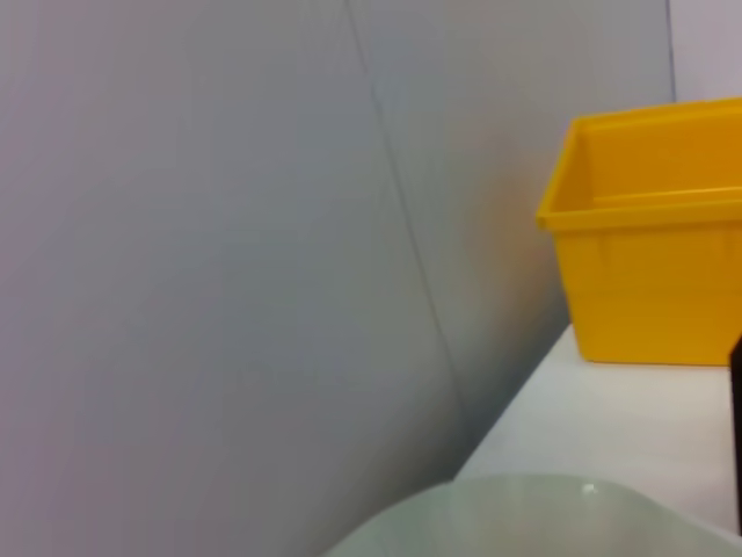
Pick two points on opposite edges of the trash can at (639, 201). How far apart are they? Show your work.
True size ≈ 17.2 cm
Edge pixels: (639, 109), (639, 362)
Apparent size = 362 - 109 = 253 px
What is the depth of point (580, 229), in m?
0.407
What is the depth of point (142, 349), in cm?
28.6
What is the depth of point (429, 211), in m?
0.422
